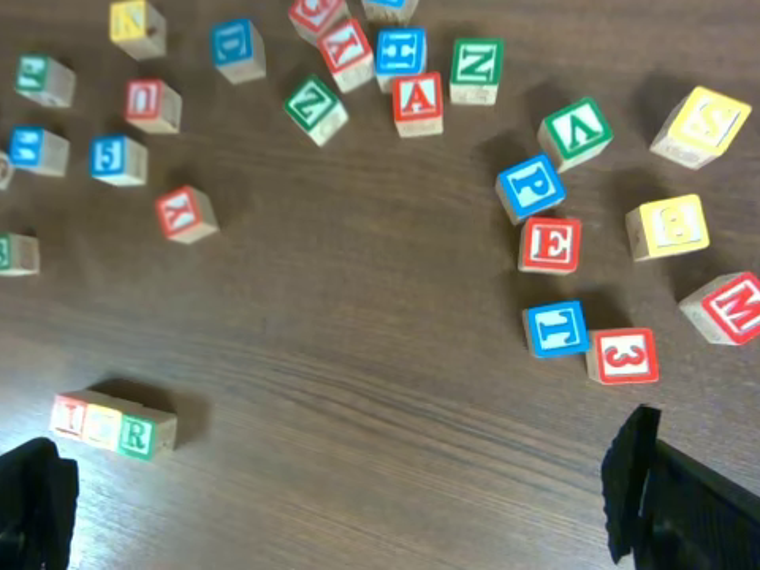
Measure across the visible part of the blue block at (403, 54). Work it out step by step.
Physical size ≈ 3.2 cm
Opposite edges: (376, 54), (425, 54)
Apparent size = 425 - 376 = 49 px
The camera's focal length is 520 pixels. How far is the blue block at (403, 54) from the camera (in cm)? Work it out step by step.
Distance = focal length * physical size / apparent size = 520 * 3.2 / 49 = 34.0 cm
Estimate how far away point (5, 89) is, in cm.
46.0
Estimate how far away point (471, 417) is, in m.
0.34
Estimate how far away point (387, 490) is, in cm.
35.2
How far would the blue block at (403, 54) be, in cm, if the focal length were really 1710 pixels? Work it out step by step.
Distance = focal length * physical size / apparent size = 1710 * 3.2 / 49 = 111.7 cm
